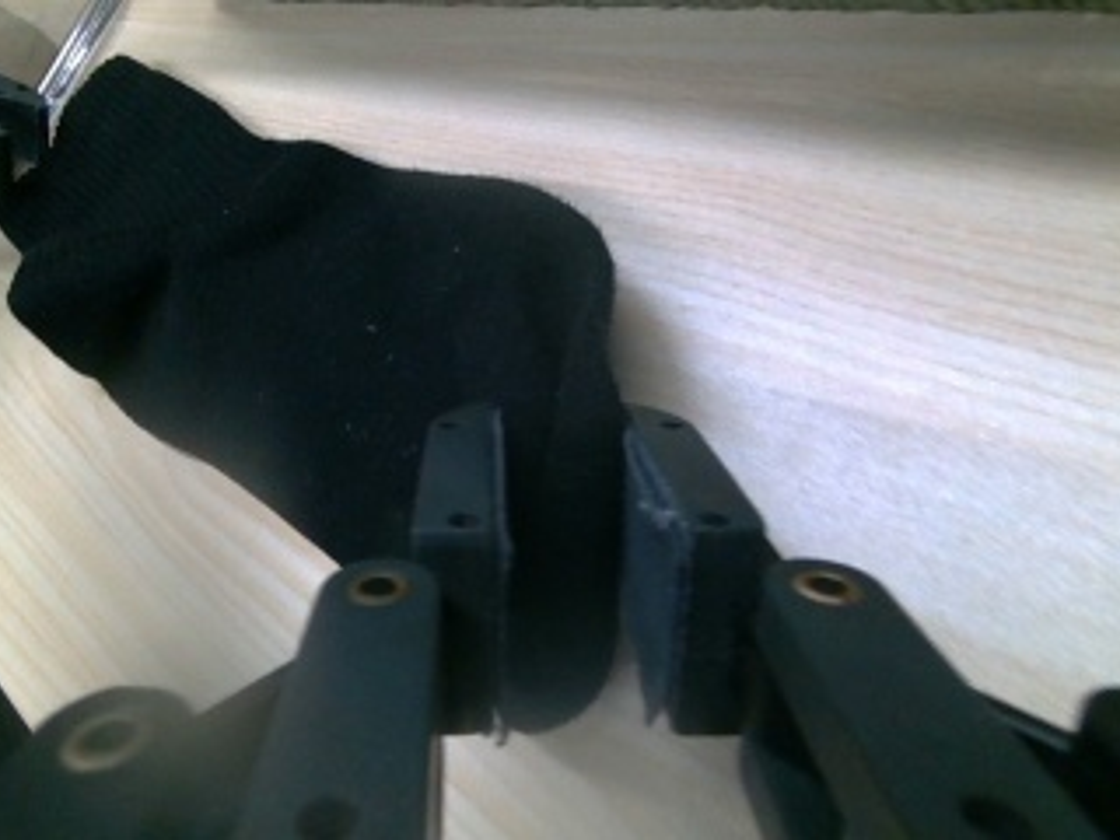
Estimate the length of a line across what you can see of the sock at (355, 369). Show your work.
Physical size ≈ 8.1 cm
Edges: (257, 491), (506, 184)
Size in the image = sqrt((506 - 257)^2 + (491 - 184)^2) = 395 px
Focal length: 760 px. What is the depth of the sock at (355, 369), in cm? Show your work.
Distance from the camera = focal length * physical size / size in the image = 760 * 8.1 / 395 = 15.6 cm
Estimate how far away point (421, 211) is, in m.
0.159
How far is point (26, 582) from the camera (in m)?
0.194
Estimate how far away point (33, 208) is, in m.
0.238
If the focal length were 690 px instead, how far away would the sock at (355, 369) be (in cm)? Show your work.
Distance from the camera = focal length * physical size / size in the image = 690 * 8.1 / 395 = 14.1 cm
